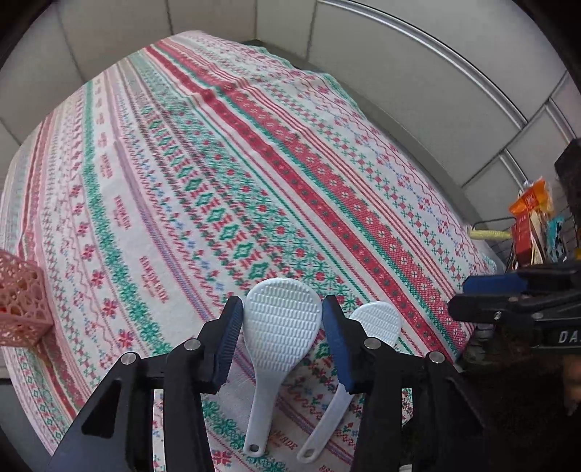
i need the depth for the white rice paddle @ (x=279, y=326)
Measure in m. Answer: 0.126 m
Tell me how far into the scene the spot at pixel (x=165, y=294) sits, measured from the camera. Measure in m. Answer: 0.142 m
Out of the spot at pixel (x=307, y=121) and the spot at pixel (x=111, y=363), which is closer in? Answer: the spot at pixel (x=111, y=363)
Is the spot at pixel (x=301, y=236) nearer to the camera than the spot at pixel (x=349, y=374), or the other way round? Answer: the spot at pixel (x=349, y=374)
